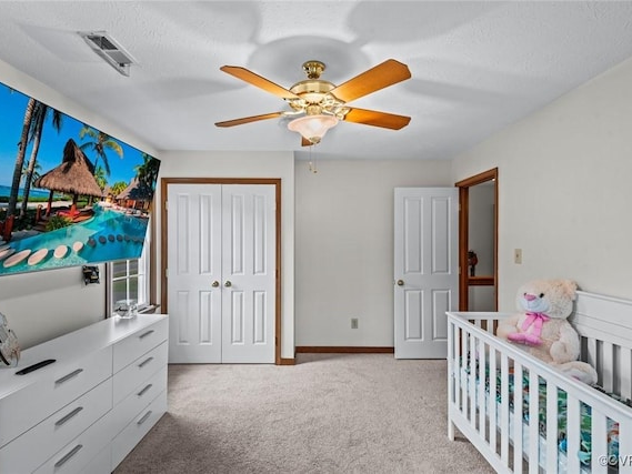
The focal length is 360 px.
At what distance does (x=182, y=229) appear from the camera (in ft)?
12.1

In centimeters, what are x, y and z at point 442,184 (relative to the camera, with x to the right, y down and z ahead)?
(146, -60, 416)

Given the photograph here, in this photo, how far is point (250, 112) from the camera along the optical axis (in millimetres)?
2487

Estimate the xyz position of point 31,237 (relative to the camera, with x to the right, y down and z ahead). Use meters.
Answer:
(-1.39, 0.00, 1.74)

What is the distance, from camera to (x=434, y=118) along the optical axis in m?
2.66

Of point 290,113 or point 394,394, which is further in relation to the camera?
point 394,394

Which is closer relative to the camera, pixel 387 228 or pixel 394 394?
pixel 394 394

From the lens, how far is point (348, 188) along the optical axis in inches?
163

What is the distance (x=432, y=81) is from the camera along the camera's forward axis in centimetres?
203

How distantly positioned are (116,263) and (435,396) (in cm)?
297

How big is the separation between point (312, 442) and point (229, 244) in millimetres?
2058

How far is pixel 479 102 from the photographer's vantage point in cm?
235

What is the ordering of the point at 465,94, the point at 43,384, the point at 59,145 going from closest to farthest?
1. the point at 43,384
2. the point at 59,145
3. the point at 465,94

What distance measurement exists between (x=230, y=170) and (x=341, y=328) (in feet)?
7.00

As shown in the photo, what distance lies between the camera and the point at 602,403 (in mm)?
1109

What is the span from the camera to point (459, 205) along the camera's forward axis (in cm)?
393

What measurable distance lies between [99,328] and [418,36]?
247 centimetres

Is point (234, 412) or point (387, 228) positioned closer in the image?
point (234, 412)

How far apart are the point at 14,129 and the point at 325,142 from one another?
7.66 feet

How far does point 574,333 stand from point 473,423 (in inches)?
30.1

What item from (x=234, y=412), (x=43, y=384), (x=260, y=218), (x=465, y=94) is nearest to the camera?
(x=43, y=384)

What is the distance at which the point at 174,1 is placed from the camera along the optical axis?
52.6 inches

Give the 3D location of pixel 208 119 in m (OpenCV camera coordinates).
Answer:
(-0.80, -0.87, 2.65)
